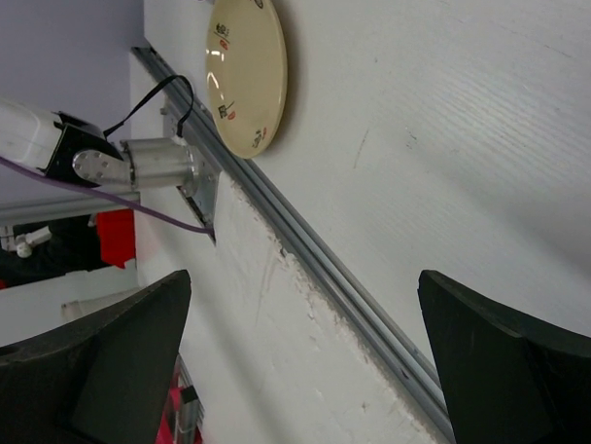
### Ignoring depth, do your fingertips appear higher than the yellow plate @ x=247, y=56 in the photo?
No

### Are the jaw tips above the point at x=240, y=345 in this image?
Yes

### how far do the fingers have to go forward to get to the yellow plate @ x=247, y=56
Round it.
Around 0.26 m

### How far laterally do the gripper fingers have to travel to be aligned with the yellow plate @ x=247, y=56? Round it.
0.05 m to the left

